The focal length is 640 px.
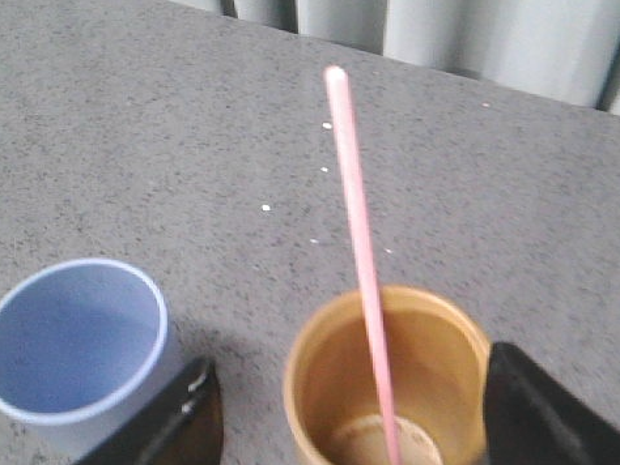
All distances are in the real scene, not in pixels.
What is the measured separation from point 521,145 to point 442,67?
4.81 inches

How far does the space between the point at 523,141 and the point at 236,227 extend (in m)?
0.231

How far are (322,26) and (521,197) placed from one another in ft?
0.838

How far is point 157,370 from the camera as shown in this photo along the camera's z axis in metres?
0.277

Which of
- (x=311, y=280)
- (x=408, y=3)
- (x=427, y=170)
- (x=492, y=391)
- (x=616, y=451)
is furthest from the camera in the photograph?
(x=408, y=3)

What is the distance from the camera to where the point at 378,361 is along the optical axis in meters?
0.268

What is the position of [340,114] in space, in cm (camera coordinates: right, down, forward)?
(1.1, -4.3, 23.5)

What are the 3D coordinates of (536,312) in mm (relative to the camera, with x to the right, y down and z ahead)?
(142, 50, 399)

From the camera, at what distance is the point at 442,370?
0.922 ft

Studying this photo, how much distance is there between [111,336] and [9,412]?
0.085 metres

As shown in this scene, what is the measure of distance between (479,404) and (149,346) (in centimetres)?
19.1

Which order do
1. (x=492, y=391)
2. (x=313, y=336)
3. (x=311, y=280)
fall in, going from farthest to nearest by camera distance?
1. (x=311, y=280)
2. (x=313, y=336)
3. (x=492, y=391)

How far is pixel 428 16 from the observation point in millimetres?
527

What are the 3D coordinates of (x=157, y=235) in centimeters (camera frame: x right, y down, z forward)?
(-10.4, 0.2, 45.0)

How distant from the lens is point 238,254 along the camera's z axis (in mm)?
436

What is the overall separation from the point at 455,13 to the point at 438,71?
4.8 centimetres

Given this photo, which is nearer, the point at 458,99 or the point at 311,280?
the point at 311,280

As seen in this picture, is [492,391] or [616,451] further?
[492,391]

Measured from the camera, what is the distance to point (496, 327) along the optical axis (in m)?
0.394

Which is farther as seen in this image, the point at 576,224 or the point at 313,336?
the point at 576,224

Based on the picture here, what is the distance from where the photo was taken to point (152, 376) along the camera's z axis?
273 millimetres

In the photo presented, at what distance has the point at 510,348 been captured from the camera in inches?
4.35

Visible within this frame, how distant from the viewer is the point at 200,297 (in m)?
0.417
